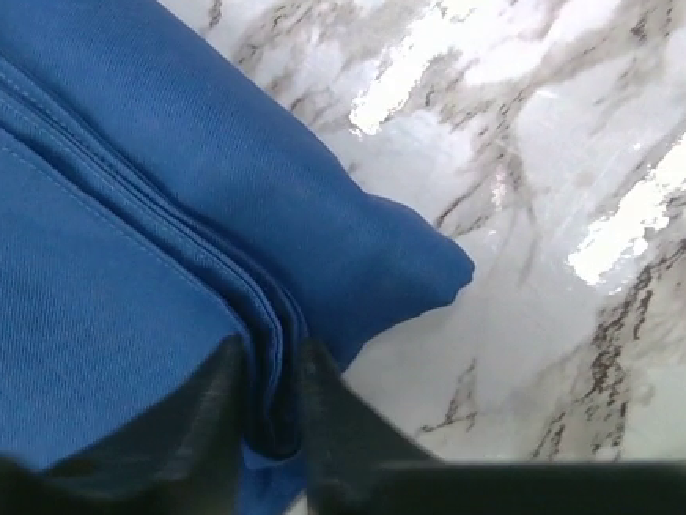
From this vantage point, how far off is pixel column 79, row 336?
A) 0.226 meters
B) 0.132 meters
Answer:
B
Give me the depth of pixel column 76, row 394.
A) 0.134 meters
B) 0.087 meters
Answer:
A
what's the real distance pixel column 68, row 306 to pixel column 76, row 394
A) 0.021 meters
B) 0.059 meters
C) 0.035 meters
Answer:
A
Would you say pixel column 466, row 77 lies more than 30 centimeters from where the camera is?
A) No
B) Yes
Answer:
A
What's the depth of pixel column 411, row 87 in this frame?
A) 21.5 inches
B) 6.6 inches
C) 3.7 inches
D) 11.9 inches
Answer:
B
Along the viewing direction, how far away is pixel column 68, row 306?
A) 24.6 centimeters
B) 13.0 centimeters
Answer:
B
